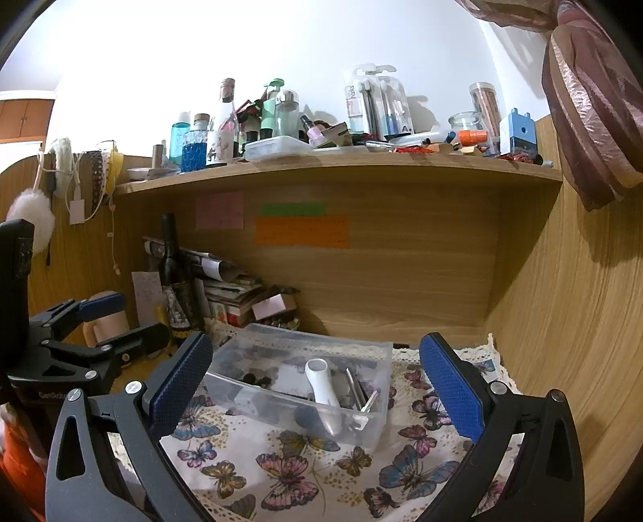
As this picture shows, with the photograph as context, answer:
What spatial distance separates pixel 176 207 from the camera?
59.0 centimetres

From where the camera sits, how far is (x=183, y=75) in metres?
0.521

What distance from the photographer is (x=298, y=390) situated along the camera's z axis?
1.195 ft

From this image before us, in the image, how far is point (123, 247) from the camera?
1.400 feet

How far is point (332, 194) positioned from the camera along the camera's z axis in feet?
1.573

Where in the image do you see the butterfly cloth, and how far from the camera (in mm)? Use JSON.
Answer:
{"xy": [281, 474], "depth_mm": 211}

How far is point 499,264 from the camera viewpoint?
0.394 metres

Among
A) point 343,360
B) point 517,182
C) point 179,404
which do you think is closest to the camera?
point 179,404

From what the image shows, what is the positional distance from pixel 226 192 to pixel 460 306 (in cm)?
58.5

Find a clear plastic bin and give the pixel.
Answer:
[382,357]

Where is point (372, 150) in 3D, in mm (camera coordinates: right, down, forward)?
(63, -130, 251)

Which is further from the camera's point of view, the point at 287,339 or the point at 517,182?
the point at 287,339

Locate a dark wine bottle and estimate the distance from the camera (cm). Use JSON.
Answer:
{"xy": [177, 281], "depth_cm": 41.0}

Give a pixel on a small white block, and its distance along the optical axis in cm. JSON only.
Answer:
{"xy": [247, 402], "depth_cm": 28.5}

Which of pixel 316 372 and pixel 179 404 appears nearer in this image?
pixel 179 404

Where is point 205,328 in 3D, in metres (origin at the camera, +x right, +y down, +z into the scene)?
(-0.233, 0.131, 0.478)

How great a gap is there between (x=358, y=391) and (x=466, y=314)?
0.291 m

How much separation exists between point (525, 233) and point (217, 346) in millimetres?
618

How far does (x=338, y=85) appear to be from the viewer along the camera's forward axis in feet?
1.414

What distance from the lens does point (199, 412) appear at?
11.59 inches

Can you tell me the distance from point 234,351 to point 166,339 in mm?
280
